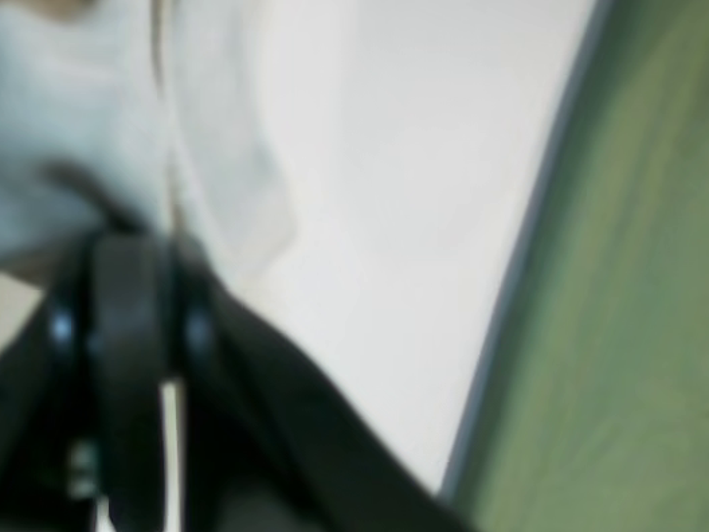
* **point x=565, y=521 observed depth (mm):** 281
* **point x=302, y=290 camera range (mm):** 209
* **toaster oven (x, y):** Toaster oven not visible.
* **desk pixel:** x=439, y=62
